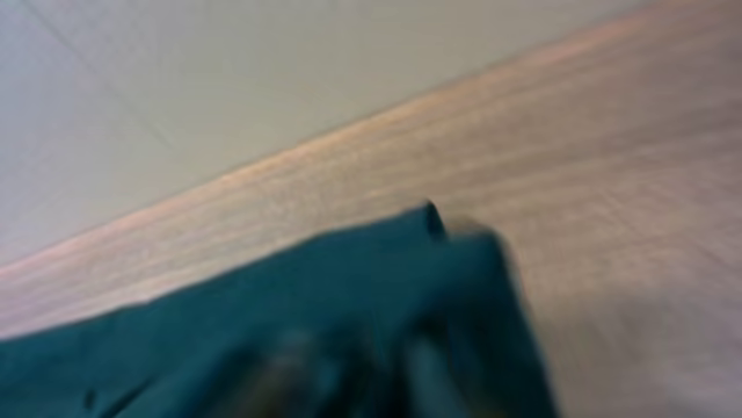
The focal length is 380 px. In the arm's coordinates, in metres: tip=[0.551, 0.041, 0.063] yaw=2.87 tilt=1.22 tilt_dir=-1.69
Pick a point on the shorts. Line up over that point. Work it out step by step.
Shorts: pixel (291, 325)
Spot straight below the gripper: below the picture
Offset right in the picture ≈ -0.066 m
Offset up in the picture ≈ 0.046 m
Picture right, in the arm's axes = (cos(yaw), sin(yaw)) = (cos(2.87), sin(2.87)) = (-0.963, 0.268)
Picture up, in the arm's axes = (-sin(yaw), cos(yaw)) = (-0.268, -0.963)
Move = offset right * picture right + offset up * picture up = -0.066 * (-0.963, 0.268) + 0.046 * (-0.268, -0.963) = (0.051, -0.062) m
Goal = tip + move = (0.551, 0.041) + (0.051, -0.062) = (0.602, -0.021) m
Distance to move = sqrt(0.051^2 + (-0.062)^2) = 0.080 m
Lined up already (within 0.02 m)? 0.080 >= 0.02, so no
